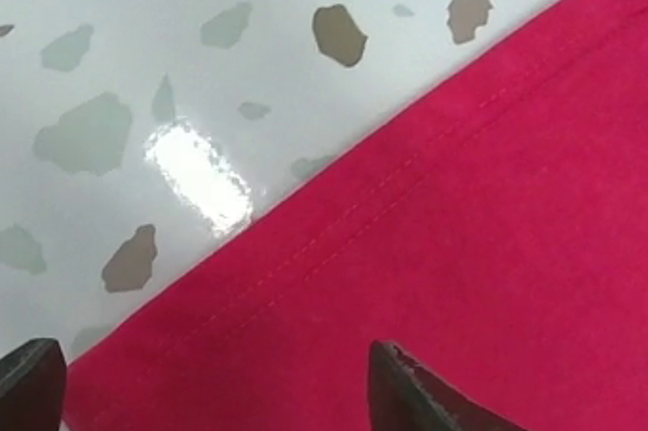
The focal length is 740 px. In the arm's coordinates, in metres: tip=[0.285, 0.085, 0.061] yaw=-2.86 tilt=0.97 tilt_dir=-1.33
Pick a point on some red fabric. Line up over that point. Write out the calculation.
Red fabric: at (597, 230)
Going straight down, the gripper lands at: (208, 353)
Offset right in the picture ≈ 0.109 m
Offset up in the picture ≈ 0.035 m
Picture right, in the arm's axes = (cos(yaw), sin(yaw)) = (cos(-2.86), sin(-2.86)) = (-0.961, -0.278)
Picture up, in the arm's axes = (-sin(yaw), cos(yaw)) = (0.278, -0.961)
Move = offset right × picture right + offset up × picture up = 0.109 × (-0.961, -0.278) + 0.035 × (0.278, -0.961) = (-0.095, -0.064) m
Target = tip + move = (0.285, 0.085) + (-0.095, -0.064) = (0.190, 0.021) m
Distance to move = √((-0.095)² + (-0.064)²) = 0.115 m
Lined up already (within 0.02 m)? 0.115 ≥ 0.02, so no
